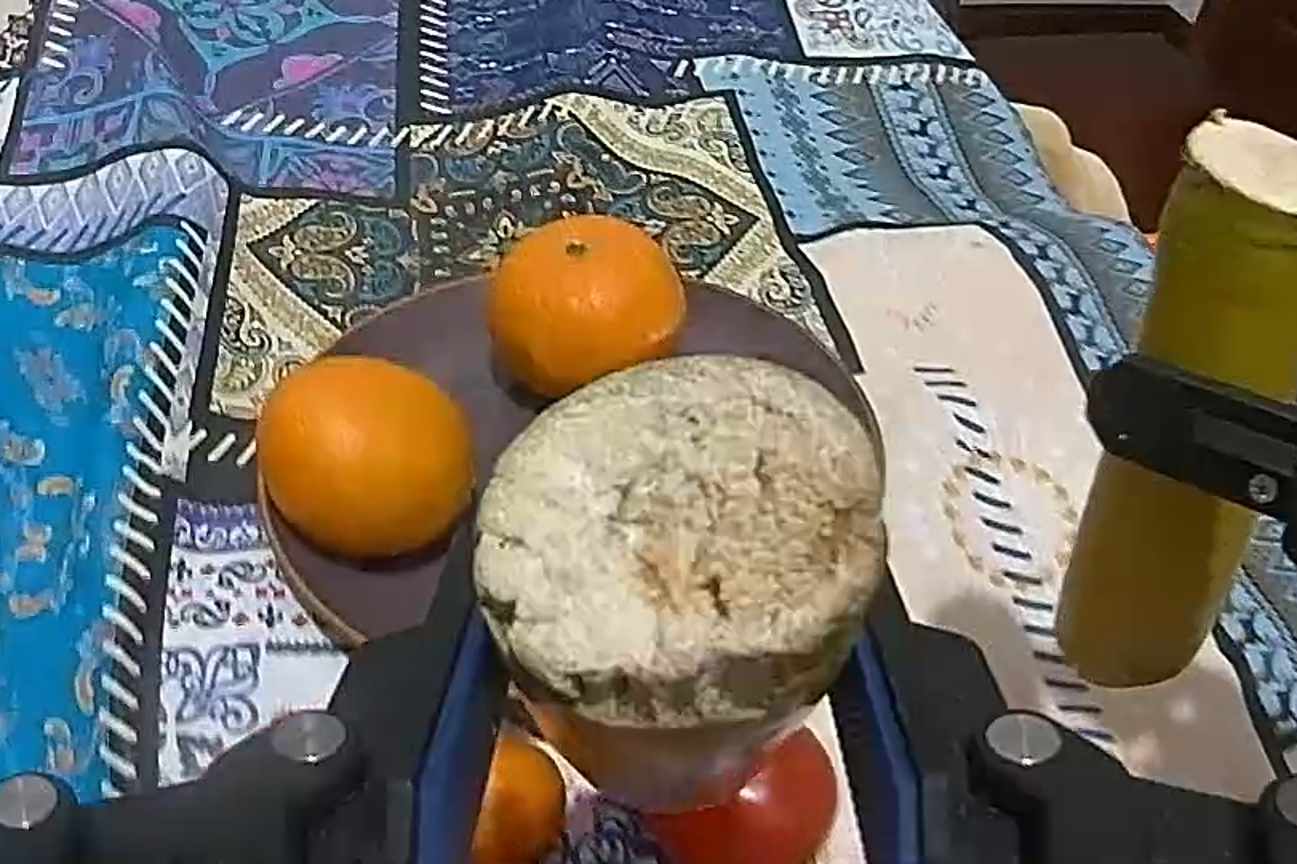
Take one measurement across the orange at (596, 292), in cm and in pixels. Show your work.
Actual span ≈ 6.4 cm
Edges: (491, 333), (672, 263)
Apparent span = √((672 - 491)² + (333 - 263)²) = 194 px
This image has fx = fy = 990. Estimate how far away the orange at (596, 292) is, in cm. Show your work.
Depth = focal length · actual span / apparent span = 990 · 6.4 / 194 = 32.7 cm
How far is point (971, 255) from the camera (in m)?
0.405
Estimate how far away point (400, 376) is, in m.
0.272
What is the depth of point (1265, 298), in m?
0.139
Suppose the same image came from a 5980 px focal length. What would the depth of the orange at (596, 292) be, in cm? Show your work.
Depth = focal length · actual span / apparent span = 5980 · 6.4 / 194 = 197.3 cm
